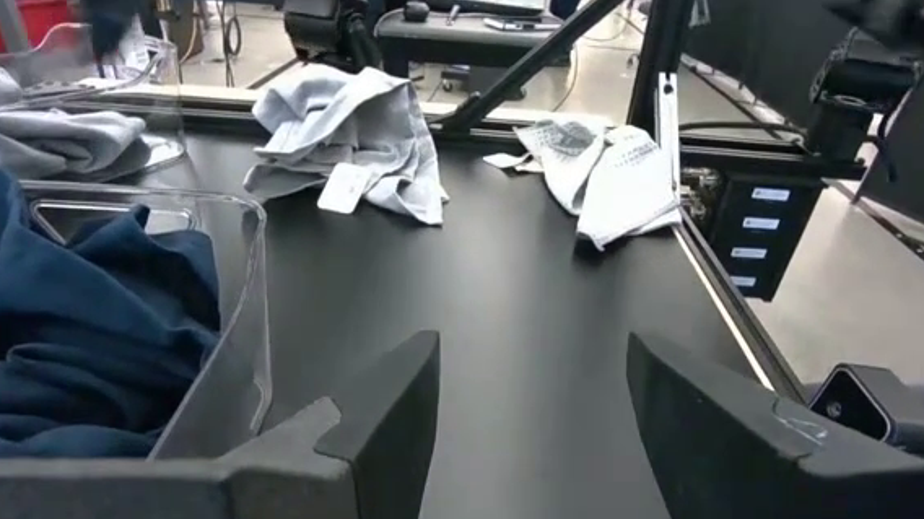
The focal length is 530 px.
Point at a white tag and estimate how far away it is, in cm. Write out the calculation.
Position in the image: (350, 178)
Edge pixels: (334, 210), (356, 166)
Size in pixels = sqrt((356 - 334)^2 + (210 - 166)^2) = 49 px
Actual size: about 4.7 cm
Distance from the camera = focal length * actual size / size in pixels = 530 * 4.7 / 49 = 50.8 cm
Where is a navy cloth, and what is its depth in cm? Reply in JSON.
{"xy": [90, 309], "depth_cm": 19.2}
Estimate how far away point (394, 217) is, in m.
0.472
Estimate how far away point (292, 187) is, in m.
0.496
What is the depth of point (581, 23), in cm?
56.6
